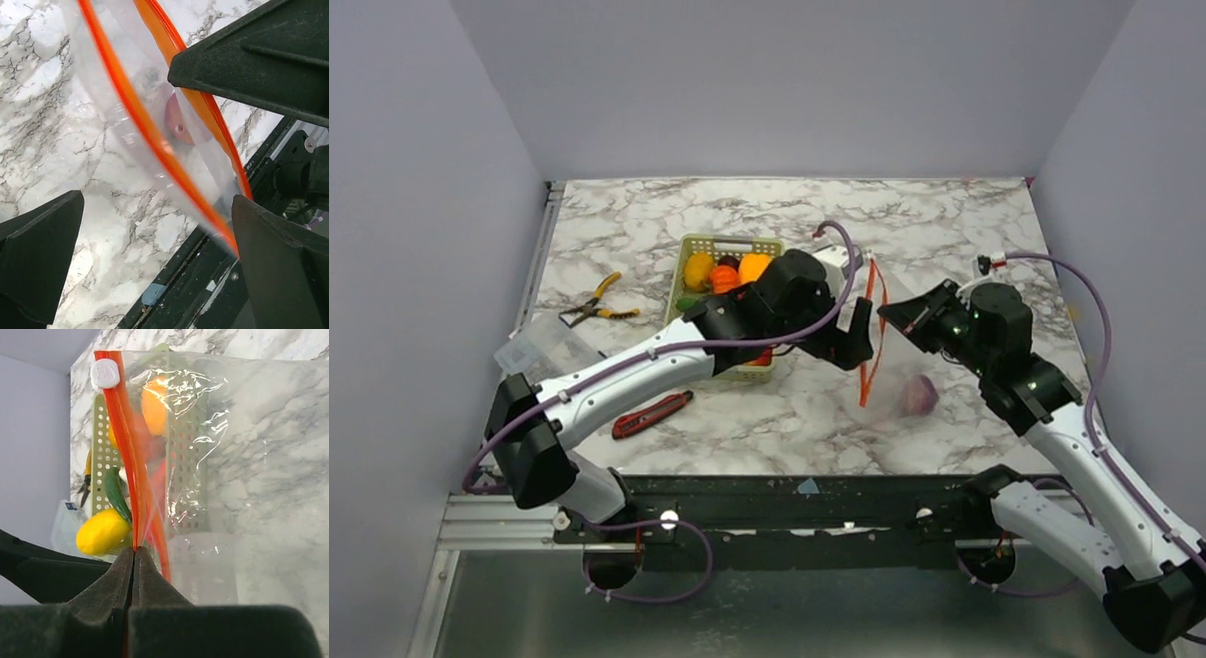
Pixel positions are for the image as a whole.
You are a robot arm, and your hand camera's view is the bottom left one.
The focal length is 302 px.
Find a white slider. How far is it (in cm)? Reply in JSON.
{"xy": [105, 373], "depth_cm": 13.5}
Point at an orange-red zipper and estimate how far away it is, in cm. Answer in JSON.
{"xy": [132, 460], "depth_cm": 13.8}
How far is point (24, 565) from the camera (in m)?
0.215
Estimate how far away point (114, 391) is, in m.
0.137
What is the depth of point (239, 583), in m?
0.381
